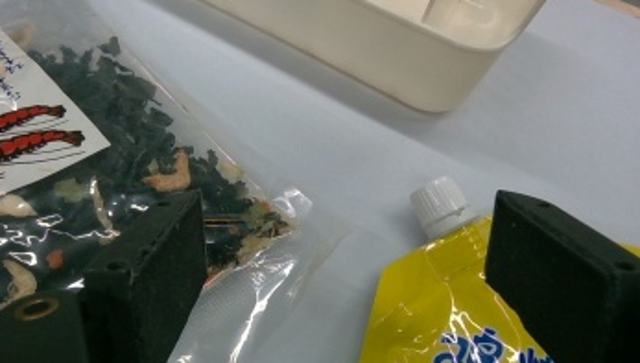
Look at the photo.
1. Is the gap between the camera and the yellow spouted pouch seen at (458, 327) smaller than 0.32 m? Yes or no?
yes
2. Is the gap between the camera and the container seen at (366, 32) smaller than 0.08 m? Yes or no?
no
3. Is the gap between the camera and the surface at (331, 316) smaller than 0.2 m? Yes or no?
yes
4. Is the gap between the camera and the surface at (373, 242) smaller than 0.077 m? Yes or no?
no
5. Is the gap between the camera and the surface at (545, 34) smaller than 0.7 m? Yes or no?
yes
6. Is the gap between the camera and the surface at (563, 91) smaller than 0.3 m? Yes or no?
yes
